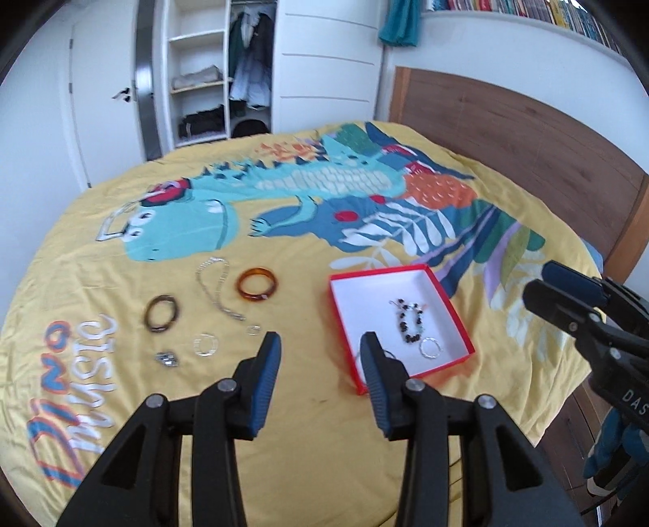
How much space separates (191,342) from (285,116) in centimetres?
147.9

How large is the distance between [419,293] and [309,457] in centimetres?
35.1

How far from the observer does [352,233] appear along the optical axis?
56.4 cm

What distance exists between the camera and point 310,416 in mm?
294

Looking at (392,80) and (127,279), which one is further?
(392,80)

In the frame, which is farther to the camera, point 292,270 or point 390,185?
point 390,185

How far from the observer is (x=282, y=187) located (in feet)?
2.348

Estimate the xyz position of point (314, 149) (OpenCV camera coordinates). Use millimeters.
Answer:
(-30, -525, 963)

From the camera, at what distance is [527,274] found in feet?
1.397

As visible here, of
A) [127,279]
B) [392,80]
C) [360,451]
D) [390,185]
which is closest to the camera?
[360,451]

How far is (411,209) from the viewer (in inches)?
26.27

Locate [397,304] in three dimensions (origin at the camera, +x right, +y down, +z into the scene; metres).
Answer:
(0.139, 0.056, 0.438)

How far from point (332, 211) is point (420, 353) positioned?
416 millimetres

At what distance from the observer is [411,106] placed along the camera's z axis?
115.2 centimetres

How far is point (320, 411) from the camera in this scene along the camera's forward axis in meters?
0.300

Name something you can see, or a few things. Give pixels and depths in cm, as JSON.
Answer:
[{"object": "red box", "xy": [458, 324], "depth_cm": 37.7}, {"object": "bedspread", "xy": [304, 426], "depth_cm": 28.4}]

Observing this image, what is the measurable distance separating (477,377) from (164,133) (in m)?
2.253

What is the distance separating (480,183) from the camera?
24.76 inches
